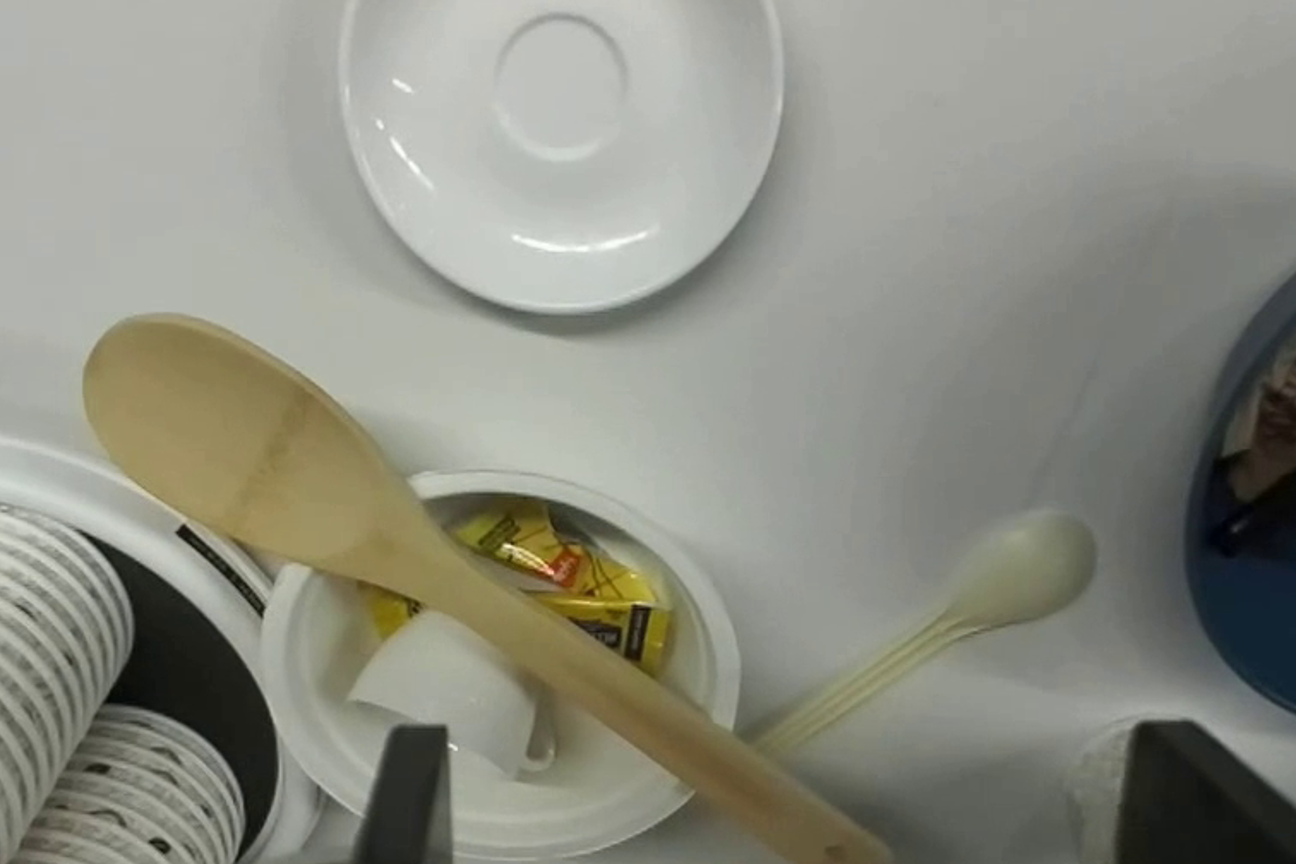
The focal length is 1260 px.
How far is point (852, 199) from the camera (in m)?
0.366
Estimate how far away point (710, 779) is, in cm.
40.1
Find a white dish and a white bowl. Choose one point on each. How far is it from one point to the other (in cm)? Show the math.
White dish: pixel (559, 105), depth ≈ 35.2 cm
White bowl: pixel (559, 811), depth ≈ 44.7 cm
Gap in the image plane ≈ 21.3 cm
Depth gap = 44.7 - 35.2 = 9.5 cm
Distance = sqrt(gap in the image plane^2 + depth gap^2) = sqrt(21.3^2 + 9.5^2) = 23.3 cm
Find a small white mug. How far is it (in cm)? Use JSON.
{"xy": [438, 679], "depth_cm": 42.8}
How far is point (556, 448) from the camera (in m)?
0.416
